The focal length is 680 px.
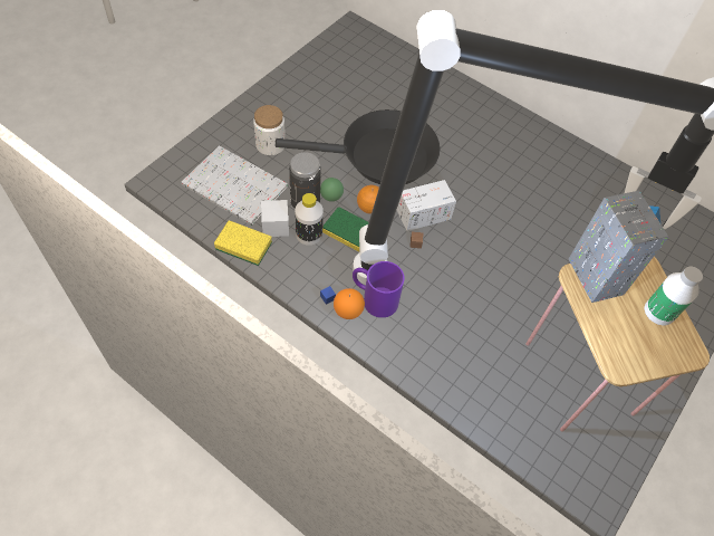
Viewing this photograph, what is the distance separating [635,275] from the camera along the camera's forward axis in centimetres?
114.8

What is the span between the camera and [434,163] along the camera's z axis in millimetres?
1663

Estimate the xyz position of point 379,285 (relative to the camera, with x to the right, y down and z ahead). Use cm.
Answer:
(5.1, 3.8, 150.6)

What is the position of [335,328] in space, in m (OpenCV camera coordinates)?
(-0.046, 0.130, 1.456)

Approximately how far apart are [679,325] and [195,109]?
2050 millimetres

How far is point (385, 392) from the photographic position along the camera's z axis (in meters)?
2.097

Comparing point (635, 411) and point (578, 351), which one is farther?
point (578, 351)

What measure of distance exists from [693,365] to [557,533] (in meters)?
0.953

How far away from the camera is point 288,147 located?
1648 millimetres

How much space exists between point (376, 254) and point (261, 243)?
0.913ft

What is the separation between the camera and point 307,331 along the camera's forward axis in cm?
219.4

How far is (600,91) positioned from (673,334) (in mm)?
436

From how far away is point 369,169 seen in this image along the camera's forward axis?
1695mm

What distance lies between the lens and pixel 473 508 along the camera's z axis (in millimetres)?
861

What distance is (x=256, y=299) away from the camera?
2.244 metres

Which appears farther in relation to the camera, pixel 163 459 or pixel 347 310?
pixel 163 459

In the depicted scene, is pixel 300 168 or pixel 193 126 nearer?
pixel 300 168
